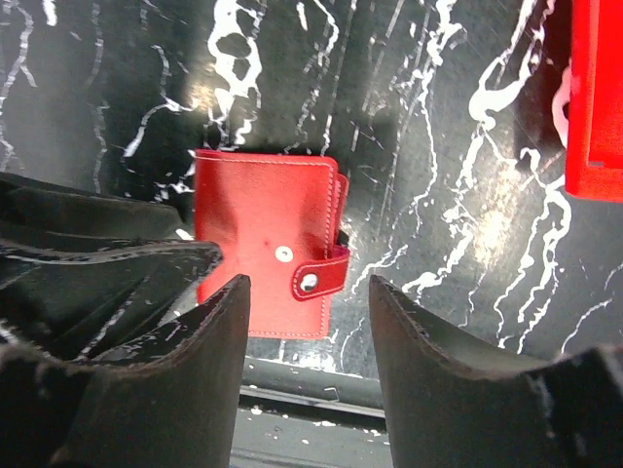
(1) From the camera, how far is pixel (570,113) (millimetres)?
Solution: approximately 165mm
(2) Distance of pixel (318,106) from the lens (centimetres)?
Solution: approximately 19.2cm
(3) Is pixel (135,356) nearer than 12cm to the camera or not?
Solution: yep
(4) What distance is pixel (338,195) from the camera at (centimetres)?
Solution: approximately 19.5cm
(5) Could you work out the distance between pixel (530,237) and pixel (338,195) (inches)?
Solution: approximately 4.4in
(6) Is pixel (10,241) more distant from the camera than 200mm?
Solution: nope
